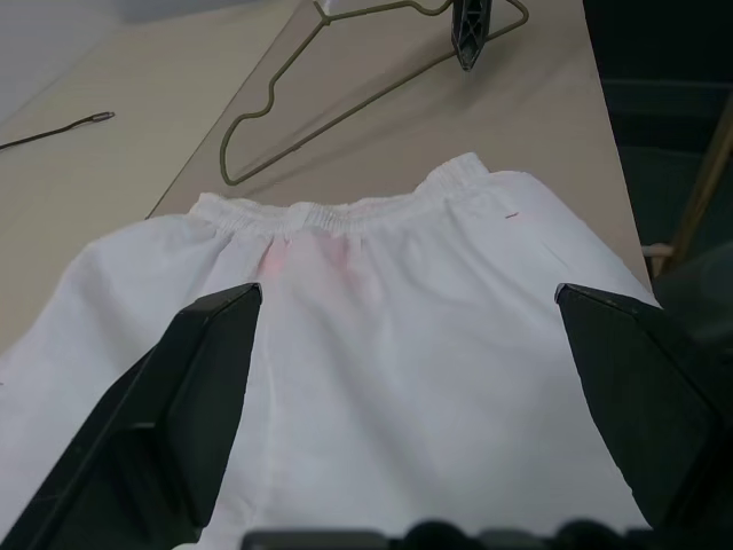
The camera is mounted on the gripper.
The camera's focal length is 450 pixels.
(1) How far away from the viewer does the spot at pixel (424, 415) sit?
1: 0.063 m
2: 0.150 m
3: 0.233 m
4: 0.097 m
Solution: 3
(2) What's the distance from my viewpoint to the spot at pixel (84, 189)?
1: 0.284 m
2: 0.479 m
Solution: 2
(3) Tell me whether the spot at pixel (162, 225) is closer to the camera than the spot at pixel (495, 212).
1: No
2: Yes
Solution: 1
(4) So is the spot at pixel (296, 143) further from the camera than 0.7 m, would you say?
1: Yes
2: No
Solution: 2
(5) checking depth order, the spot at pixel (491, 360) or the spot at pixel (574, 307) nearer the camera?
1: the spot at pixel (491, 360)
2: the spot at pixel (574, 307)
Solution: 2
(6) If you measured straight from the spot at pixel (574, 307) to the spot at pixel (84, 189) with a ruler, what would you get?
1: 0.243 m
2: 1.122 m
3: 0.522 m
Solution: 3
